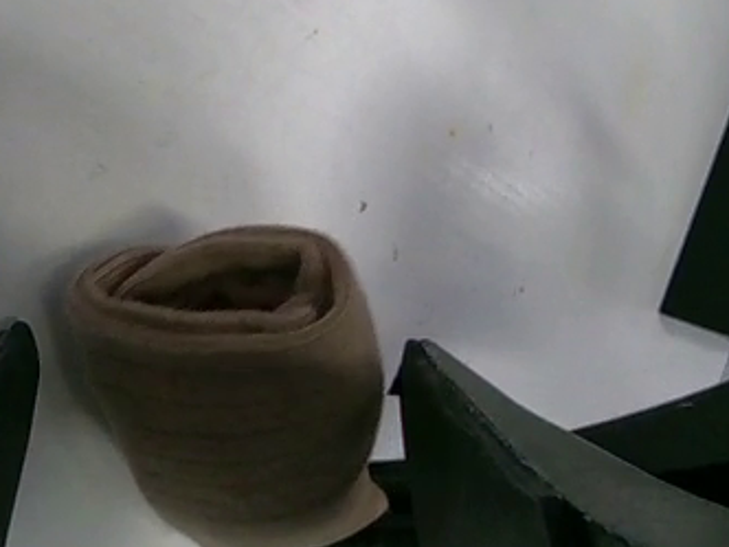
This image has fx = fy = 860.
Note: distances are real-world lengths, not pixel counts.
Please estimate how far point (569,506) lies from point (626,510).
5 millimeters.
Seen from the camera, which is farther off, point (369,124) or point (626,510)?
Point (369,124).
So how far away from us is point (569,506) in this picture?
81 millimeters.
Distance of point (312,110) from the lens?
192 millimeters.
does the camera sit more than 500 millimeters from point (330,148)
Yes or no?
No.
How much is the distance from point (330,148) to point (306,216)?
17 millimeters.
